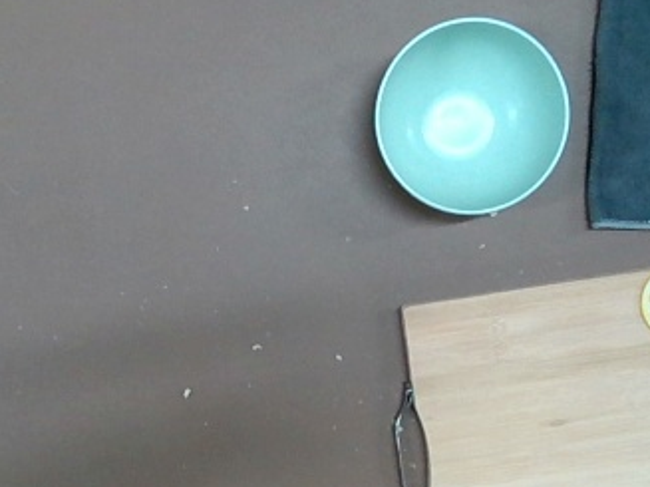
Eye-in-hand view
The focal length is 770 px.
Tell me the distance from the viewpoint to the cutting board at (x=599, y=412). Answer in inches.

23.3 inches.

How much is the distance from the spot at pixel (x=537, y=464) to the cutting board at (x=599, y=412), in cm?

It comes to 6.1 centimeters.

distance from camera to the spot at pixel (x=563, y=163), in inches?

It's 23.3 inches away.

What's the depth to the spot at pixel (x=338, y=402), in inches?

23.4 inches from the camera.

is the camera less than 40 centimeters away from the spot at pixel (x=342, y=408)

Nope.

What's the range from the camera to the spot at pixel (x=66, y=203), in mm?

585 millimeters, roughly.

